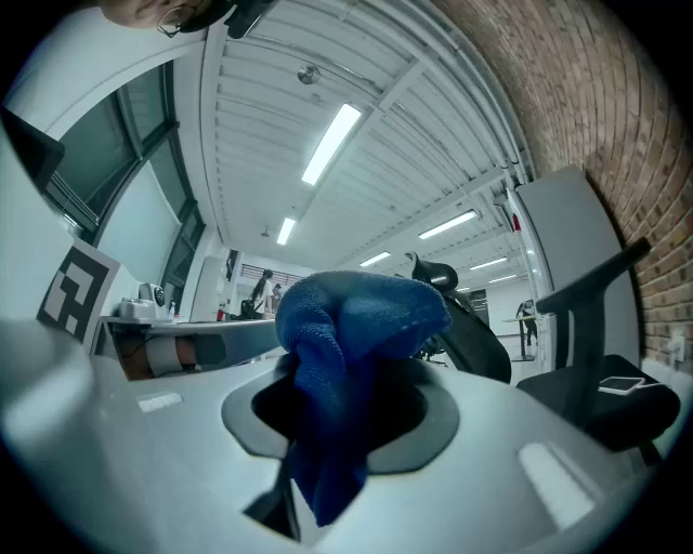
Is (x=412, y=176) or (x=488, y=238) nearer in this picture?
(x=412, y=176)

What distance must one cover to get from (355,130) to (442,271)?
1.70 meters

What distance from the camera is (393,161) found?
191.9 centimetres

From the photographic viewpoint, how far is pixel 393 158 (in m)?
1.87

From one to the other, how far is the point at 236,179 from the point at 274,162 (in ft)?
2.63

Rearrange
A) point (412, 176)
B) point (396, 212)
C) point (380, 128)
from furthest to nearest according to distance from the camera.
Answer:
point (396, 212) → point (412, 176) → point (380, 128)

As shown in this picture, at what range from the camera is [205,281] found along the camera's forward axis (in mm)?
2729

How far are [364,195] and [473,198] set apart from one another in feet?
6.21

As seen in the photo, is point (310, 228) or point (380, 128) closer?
point (380, 128)

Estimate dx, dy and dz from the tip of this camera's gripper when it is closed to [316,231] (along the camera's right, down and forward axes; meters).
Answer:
(-0.622, -0.997, 3.532)

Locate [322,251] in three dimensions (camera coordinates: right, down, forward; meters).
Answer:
(-0.629, -0.594, 4.577)

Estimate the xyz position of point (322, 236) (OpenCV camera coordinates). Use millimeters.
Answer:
(-531, -862, 3839)

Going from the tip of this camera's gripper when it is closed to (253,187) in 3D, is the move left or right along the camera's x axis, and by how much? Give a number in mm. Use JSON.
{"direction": "left", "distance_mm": 1526}

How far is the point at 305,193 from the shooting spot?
8.419 feet

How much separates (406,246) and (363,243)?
1099 millimetres

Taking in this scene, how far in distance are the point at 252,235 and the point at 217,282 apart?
1.56 m

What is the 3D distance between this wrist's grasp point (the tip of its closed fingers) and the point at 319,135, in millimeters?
2289

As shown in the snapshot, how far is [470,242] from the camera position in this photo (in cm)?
335.2

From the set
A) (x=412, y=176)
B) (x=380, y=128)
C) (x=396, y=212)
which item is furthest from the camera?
(x=396, y=212)

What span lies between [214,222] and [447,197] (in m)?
4.50

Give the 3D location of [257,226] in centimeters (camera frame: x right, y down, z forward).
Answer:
(-203.4, -107.3, 351.5)

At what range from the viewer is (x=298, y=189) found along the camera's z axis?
2.49 meters

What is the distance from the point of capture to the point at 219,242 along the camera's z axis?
143.32 inches

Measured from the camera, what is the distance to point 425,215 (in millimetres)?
2691

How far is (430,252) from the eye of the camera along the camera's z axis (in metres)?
4.19
